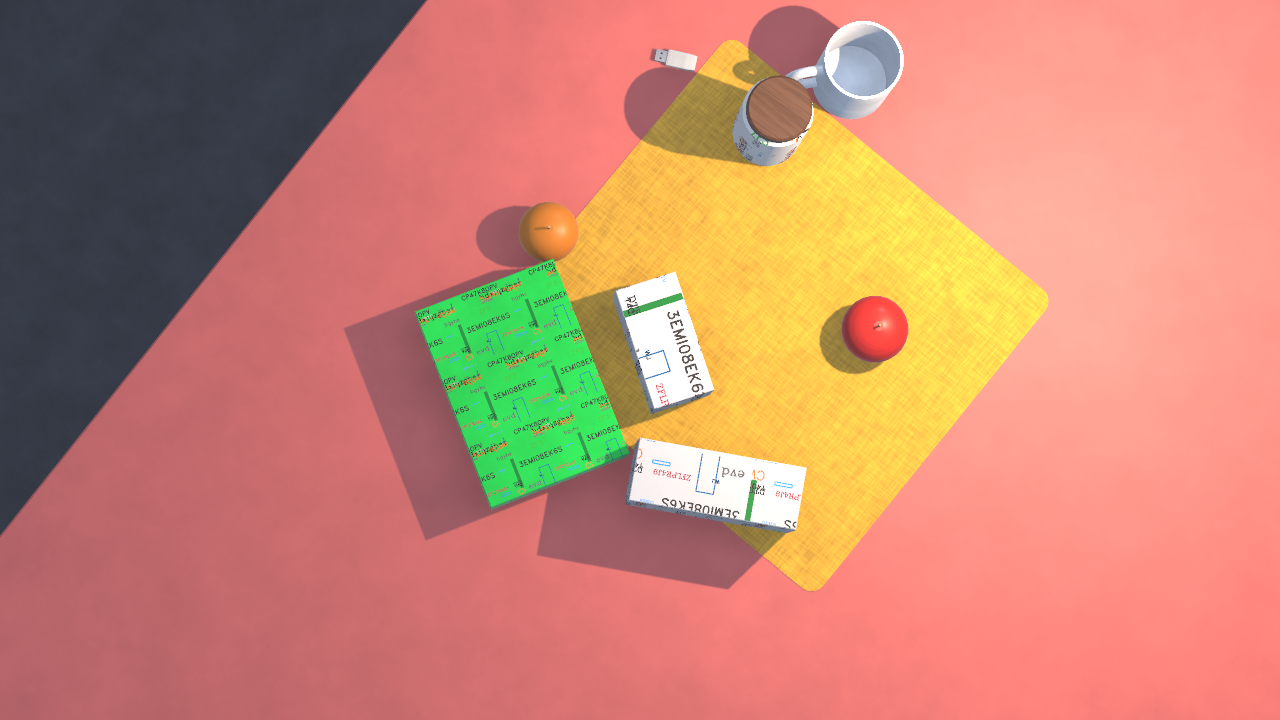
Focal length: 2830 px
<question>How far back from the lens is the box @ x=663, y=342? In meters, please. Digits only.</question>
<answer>2.80</answer>
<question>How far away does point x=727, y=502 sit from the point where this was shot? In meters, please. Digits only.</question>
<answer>2.76</answer>
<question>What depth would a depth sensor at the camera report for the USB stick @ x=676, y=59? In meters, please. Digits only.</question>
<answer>2.89</answer>
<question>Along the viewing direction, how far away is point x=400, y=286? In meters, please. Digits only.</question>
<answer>2.86</answer>
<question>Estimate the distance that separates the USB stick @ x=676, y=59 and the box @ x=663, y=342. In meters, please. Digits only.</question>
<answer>0.30</answer>
